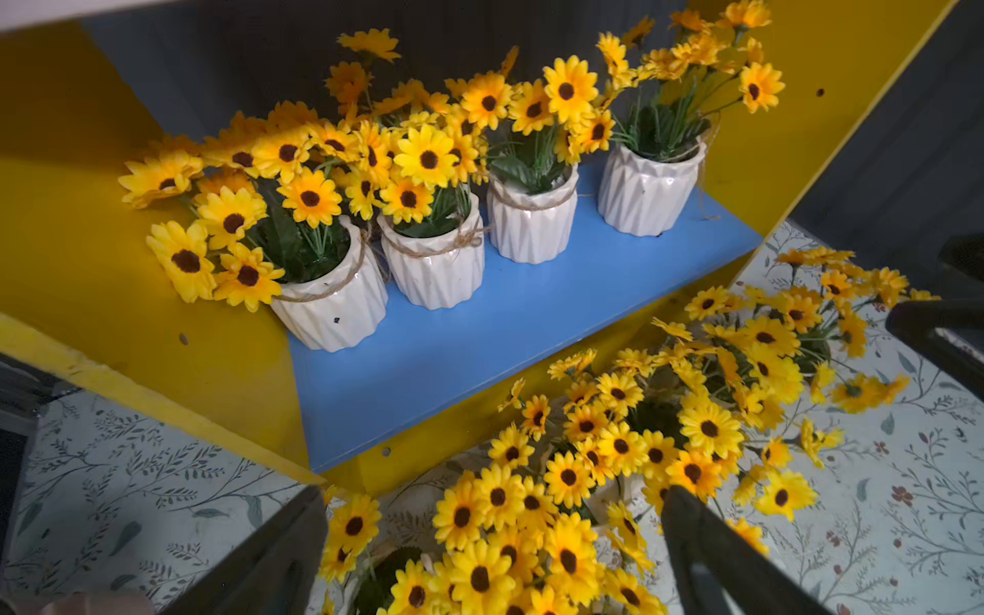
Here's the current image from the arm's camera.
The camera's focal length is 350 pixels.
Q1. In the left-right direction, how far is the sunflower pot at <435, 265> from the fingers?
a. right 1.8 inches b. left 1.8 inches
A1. b.

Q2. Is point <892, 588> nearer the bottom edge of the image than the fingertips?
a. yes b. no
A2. a.

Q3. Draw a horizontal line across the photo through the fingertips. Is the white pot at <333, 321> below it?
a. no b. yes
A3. a.

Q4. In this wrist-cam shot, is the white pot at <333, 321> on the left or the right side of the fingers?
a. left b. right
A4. a.

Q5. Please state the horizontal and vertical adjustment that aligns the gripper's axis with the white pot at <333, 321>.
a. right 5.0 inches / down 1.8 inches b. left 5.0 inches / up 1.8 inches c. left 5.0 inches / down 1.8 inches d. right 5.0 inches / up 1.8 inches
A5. c.

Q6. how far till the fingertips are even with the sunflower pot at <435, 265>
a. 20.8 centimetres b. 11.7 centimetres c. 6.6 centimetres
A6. a.

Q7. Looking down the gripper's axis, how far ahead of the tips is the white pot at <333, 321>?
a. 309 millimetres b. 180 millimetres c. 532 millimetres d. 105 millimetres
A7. b.

